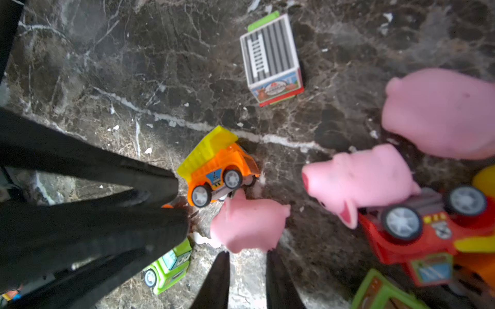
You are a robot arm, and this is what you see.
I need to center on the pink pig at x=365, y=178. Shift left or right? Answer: Right
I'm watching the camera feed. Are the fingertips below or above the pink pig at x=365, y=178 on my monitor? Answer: Below
